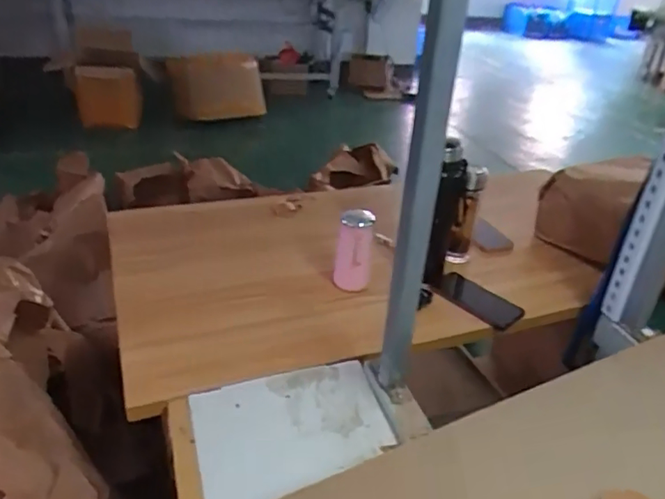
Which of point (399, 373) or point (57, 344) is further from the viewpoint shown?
point (57, 344)

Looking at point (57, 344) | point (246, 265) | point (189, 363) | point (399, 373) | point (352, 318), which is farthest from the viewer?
point (57, 344)

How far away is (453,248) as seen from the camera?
45.00 inches

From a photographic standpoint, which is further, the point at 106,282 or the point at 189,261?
the point at 106,282

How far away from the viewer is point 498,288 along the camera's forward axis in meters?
1.087

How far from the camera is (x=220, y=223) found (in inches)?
50.28

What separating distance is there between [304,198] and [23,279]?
691 millimetres

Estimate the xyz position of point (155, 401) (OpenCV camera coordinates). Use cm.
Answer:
(-24.3, 20.9, 77.5)

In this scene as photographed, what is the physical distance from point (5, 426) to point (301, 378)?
16.63 inches

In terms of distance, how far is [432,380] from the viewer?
4.857 ft

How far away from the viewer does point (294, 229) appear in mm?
1275

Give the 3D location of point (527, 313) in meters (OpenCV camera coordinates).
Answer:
(0.357, 0.118, 1.005)

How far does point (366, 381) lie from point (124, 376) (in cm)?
35.0

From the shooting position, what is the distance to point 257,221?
1277mm

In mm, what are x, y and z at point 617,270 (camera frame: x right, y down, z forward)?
(475, 34, 908)

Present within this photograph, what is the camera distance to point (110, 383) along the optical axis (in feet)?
3.900

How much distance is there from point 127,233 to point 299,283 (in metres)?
0.395

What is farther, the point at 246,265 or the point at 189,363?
the point at 246,265

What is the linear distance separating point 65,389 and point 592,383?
1018 millimetres

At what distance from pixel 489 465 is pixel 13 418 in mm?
669

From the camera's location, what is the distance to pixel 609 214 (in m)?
1.136

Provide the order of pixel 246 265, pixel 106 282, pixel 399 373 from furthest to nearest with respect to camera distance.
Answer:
pixel 106 282, pixel 246 265, pixel 399 373

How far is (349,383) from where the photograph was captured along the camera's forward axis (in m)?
0.806
